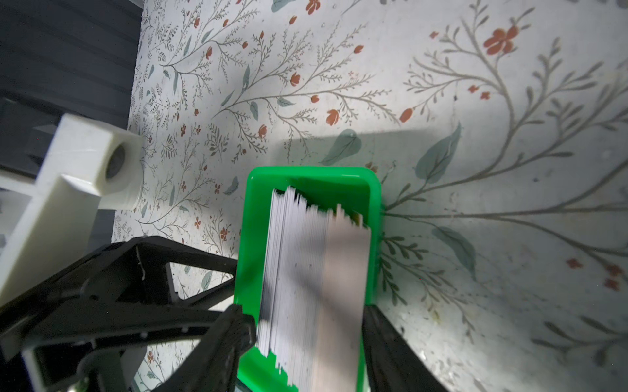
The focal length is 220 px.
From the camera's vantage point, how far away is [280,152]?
19.6 cm

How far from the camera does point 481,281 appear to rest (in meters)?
0.106

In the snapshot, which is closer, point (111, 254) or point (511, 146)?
point (511, 146)

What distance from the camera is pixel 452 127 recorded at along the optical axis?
0.390 feet

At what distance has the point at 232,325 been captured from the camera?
8.0 cm

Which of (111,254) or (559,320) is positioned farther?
(111,254)

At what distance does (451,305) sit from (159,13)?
0.610 m

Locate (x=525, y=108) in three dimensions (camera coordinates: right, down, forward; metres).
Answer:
(0.103, -0.036, 0.102)

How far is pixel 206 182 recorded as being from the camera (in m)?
0.268

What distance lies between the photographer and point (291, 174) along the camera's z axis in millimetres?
134

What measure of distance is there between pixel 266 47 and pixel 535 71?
20.5cm

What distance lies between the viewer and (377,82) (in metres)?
0.147

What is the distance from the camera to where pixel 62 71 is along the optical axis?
458 mm

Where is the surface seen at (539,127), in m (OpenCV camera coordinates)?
(0.107, -0.027, 0.099)

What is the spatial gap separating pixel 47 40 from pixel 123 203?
36.2 cm

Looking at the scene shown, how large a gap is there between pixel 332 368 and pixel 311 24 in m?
0.225

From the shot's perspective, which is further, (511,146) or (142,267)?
(142,267)
